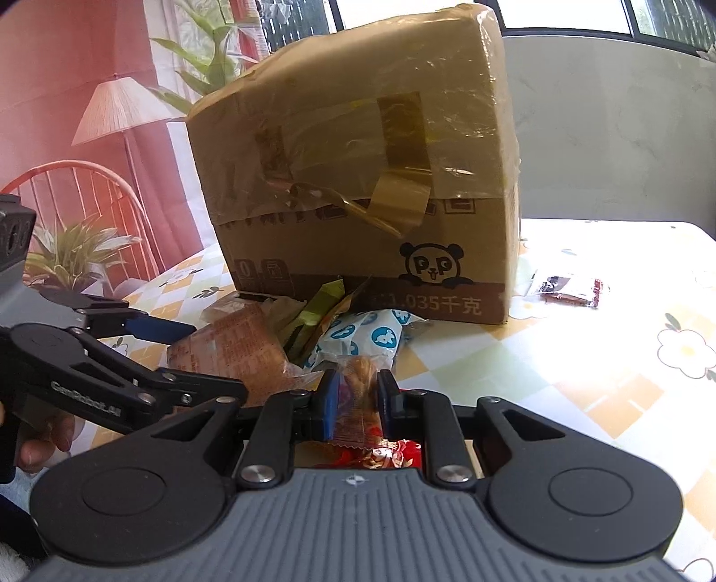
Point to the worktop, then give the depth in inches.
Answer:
(582,358), 7.1 inches
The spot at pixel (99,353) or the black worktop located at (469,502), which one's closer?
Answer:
not in frame
